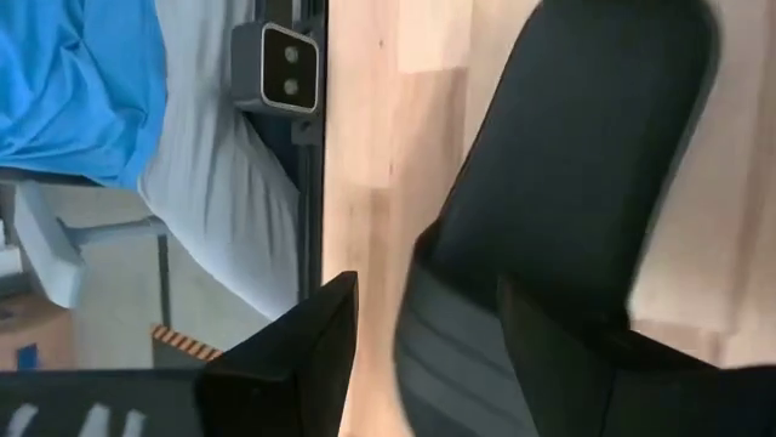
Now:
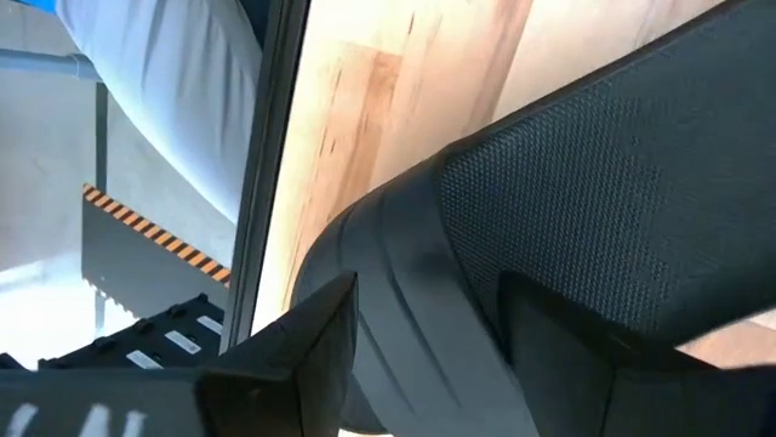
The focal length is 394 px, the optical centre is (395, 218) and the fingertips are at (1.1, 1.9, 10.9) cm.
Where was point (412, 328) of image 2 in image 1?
[427, 373]
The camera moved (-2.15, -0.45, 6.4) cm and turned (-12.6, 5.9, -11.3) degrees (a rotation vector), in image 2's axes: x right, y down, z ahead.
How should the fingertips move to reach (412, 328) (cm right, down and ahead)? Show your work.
In image 1: (427, 373)
Lens distortion: small
Without the rotation = (427, 373) rotated by (12.6, -5.9, 11.3) degrees = (365, 279)
Parallax in y = 279 - 328 = -49 px
Pixels from centre = 279 - 218 = 61 px
Depth = (focal length * move down - pixels from centre * move ahead) / parallax = (394 * (-0.45) - 61 * 6.4) / (-49) = (-177.3 - 390.4) / (-49) = -567.7 / (-49) = 11.6 cm
Right of the camera = (x - centre x) * depth / focal length = (412 - 395) * 11.6 / 394 = 0.5 cm
Down from the camera = (y - centre y) * depth / focal length = (328 - 218) * 11.6 / 394 = 3.2 cm
Offset = (right, down, depth) - fingertips = (0.5, 3.2, 11.6) - (1.1, 1.9, 10.9) = (-0.6, 1.3, 0.7) cm
If I closed now, would that point be between the fingertips? maybe
